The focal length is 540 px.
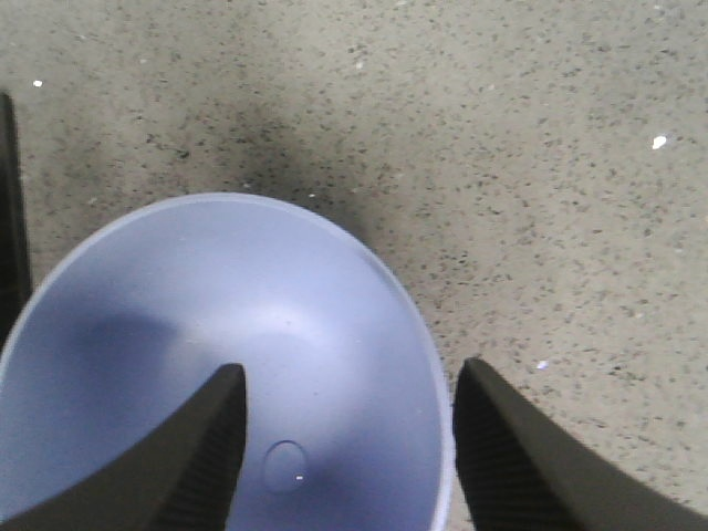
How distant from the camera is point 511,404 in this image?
0.305 feet

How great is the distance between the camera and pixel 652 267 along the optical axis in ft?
0.734

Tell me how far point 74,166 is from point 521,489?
27.3 cm

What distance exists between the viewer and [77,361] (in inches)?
7.97

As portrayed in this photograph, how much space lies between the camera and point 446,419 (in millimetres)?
165

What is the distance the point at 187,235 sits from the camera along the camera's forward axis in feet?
0.627

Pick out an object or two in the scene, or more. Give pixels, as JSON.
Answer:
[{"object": "light blue bowl", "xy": [221, 355]}]

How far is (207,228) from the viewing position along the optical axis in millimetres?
188

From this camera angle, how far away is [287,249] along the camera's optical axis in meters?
0.197

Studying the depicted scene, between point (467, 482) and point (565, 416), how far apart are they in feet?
0.419

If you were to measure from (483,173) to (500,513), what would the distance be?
6.91 inches

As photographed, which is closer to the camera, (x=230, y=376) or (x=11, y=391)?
(x=230, y=376)

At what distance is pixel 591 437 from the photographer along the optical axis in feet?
0.705

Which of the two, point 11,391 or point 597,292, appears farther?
point 597,292

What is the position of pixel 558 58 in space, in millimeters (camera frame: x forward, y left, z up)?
(249, -91, 89)

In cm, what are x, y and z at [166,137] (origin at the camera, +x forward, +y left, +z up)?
(27.3, 9.6, 5.8)

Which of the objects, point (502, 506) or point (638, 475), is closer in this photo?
point (502, 506)

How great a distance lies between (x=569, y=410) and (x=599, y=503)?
0.165 meters
